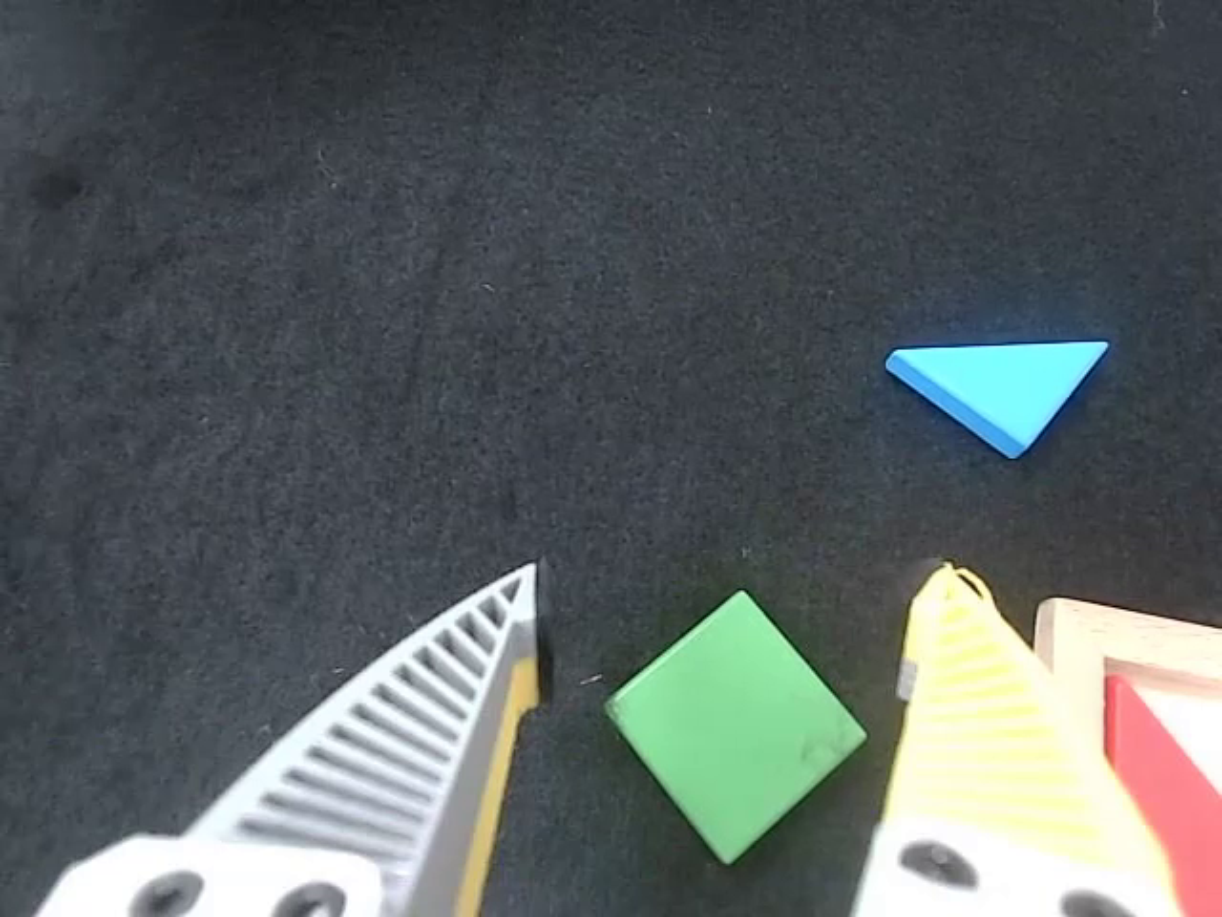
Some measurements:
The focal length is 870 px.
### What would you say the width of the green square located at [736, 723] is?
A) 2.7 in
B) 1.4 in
B) 1.4 in

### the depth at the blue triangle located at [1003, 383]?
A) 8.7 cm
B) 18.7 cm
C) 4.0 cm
B) 18.7 cm

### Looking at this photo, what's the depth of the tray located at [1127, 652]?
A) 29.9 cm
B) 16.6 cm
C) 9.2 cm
B) 16.6 cm

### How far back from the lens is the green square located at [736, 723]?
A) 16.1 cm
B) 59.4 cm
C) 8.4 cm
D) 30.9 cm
A) 16.1 cm

